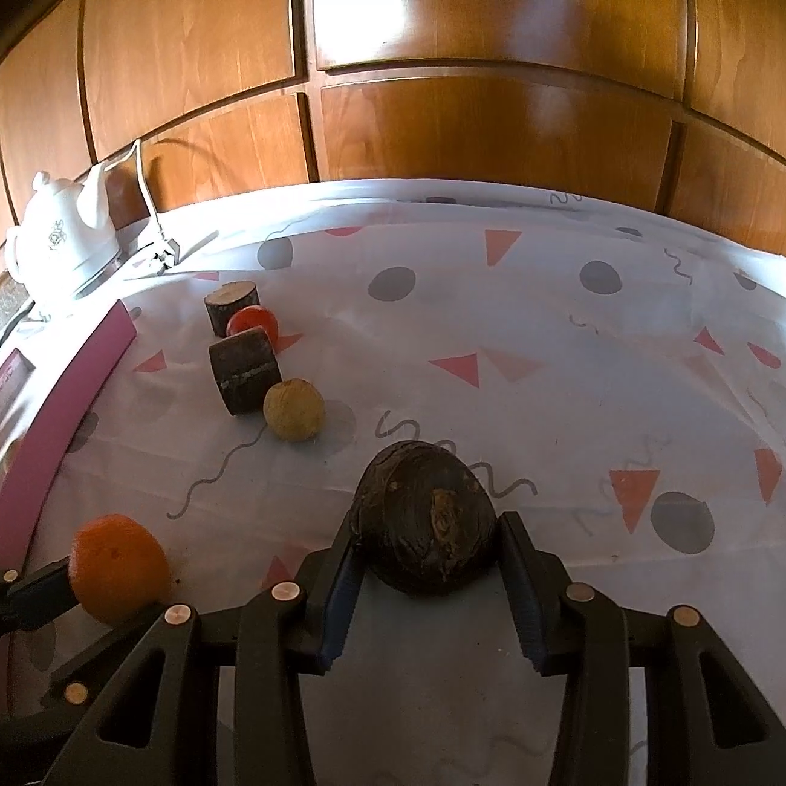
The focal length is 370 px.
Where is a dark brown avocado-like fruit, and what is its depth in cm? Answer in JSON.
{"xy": [424, 523], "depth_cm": 9.9}
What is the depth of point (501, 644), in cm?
9.6
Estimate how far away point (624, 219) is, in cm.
30.2
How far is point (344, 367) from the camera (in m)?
0.18
